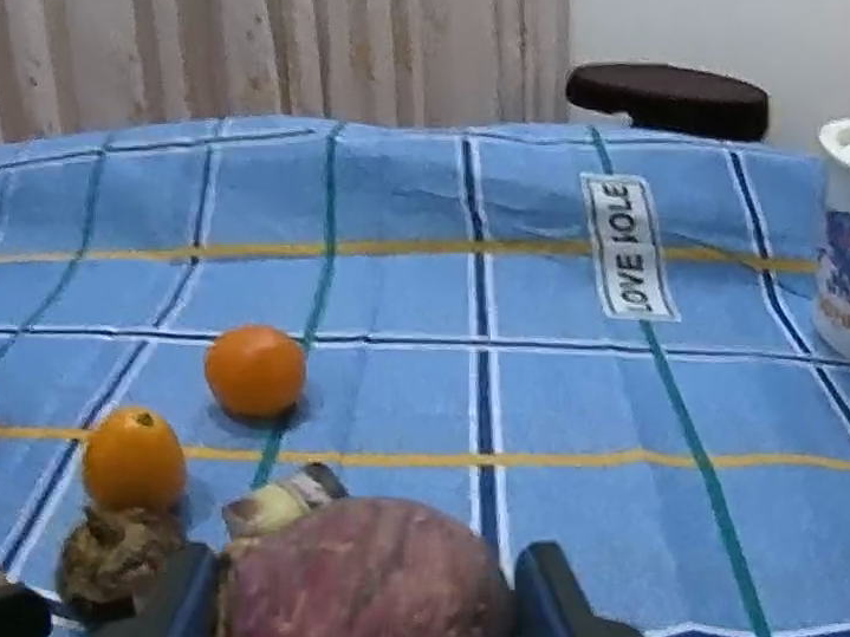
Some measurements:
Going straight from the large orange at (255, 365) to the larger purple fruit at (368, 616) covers 17.7cm.
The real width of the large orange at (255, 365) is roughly 3.8cm.
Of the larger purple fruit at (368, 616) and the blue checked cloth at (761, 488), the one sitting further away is the blue checked cloth.
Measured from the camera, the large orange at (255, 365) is 26.5cm away.
